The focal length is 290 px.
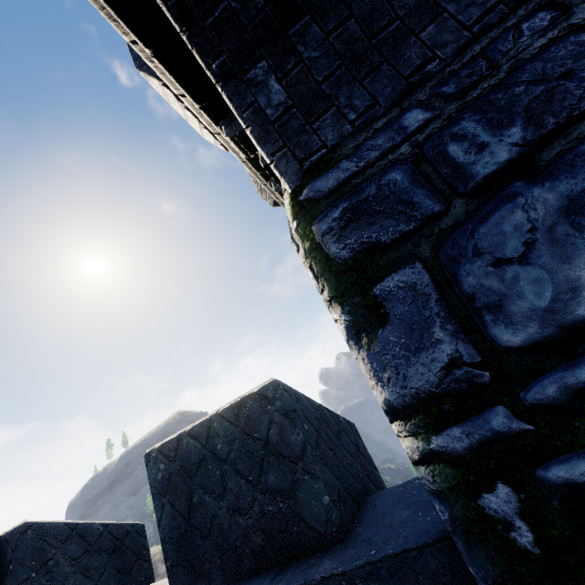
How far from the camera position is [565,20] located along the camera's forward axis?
1266mm

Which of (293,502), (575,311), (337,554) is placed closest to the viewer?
(575,311)

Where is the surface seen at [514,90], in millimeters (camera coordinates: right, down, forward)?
(978, -889, 1290)

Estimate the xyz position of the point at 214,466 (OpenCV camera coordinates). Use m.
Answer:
(-0.55, 1.22, 2.05)

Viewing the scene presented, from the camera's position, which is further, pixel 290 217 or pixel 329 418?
pixel 329 418

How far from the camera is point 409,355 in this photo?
1.23 meters

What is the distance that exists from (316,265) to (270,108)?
3.39 ft

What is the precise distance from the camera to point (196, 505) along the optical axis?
80.2 inches

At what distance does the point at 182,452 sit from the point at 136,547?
7.82ft

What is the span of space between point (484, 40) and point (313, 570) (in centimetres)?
272

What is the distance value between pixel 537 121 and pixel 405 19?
914mm

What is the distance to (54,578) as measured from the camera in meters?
2.74

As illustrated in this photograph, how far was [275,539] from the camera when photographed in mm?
1767

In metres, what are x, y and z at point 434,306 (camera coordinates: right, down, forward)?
(0.60, 0.06, 1.23)

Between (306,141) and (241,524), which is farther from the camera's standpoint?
(241,524)

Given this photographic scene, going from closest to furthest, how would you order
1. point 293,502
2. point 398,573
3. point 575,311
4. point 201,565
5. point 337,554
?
point 575,311
point 398,573
point 337,554
point 293,502
point 201,565

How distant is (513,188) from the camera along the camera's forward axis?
3.96 ft

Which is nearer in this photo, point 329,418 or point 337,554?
point 337,554

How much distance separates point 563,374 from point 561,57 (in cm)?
132

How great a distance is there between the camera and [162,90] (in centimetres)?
382

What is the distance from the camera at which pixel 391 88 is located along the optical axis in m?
1.55

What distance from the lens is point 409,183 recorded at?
4.58ft

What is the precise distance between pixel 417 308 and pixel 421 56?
4.32 feet
